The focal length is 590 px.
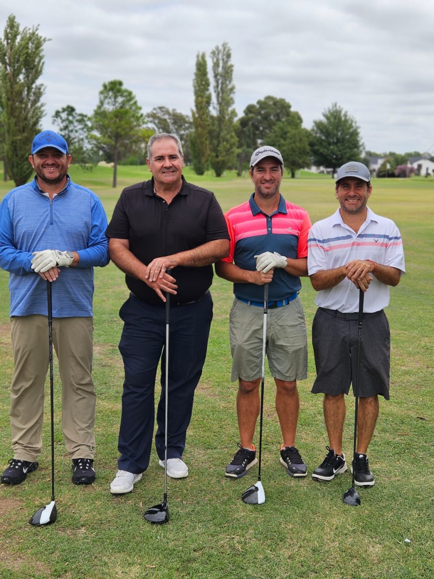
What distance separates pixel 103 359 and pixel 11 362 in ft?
3.40

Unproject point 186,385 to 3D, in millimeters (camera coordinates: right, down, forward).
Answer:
(-226, 718, 4414)

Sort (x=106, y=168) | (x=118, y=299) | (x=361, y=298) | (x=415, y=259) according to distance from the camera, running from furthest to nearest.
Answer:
(x=106, y=168)
(x=415, y=259)
(x=118, y=299)
(x=361, y=298)

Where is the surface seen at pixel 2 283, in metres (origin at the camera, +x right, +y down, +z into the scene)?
(-4.16, -0.11, 11.51)

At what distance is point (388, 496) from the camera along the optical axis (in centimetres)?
395

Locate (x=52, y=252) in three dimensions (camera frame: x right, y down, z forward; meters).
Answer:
(-1.09, -0.25, 3.92)

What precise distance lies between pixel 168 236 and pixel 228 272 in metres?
0.54

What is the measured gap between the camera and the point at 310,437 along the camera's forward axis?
4.96 meters

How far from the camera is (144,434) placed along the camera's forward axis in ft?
14.0

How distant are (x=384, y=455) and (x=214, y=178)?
211 ft

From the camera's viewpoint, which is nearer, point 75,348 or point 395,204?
point 75,348

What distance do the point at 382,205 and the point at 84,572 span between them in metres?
29.6

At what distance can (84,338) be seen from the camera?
14.3 ft

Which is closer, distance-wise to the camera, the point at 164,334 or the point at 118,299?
the point at 164,334

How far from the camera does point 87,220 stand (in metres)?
4.28

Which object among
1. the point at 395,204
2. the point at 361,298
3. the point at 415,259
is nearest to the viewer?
the point at 361,298

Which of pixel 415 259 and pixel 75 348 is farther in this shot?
pixel 415 259

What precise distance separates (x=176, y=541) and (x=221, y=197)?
3151cm

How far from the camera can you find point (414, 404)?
562 cm

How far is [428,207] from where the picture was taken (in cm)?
2906

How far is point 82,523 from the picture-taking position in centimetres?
363

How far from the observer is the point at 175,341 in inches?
169

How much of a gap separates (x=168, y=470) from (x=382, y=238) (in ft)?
7.37
